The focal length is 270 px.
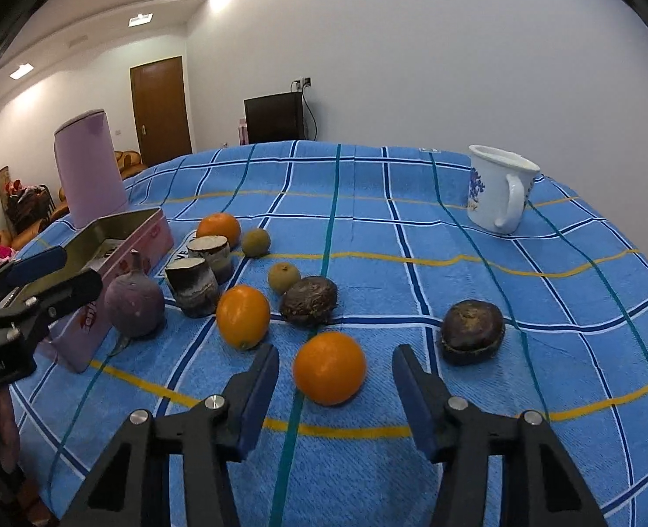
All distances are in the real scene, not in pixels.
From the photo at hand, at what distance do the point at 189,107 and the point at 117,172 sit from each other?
14.104ft

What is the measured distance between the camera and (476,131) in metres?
1.001

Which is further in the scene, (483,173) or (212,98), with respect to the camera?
(212,98)

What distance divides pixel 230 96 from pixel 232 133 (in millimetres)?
460

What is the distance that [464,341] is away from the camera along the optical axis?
140mm

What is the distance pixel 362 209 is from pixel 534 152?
42.07 inches

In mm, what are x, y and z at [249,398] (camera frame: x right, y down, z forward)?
(-24, 41, 74)

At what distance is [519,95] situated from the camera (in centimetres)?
75.1

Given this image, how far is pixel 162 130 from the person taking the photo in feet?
11.097

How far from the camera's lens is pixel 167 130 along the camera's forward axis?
3.454 metres

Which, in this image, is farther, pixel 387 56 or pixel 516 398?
pixel 387 56

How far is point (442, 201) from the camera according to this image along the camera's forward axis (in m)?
0.366

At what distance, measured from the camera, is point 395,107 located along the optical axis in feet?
4.145

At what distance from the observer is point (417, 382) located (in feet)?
0.259

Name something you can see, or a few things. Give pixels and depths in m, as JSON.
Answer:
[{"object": "blue checked tablecloth", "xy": [375, 207], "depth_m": 0.341}, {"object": "white mug", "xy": [502, 187], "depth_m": 0.256}]

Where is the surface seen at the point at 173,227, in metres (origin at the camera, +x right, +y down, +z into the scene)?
(-0.206, -0.052, 0.325)

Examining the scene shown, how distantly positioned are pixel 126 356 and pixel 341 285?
0.182 meters

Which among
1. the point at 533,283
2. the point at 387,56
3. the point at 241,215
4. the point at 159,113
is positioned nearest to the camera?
the point at 533,283
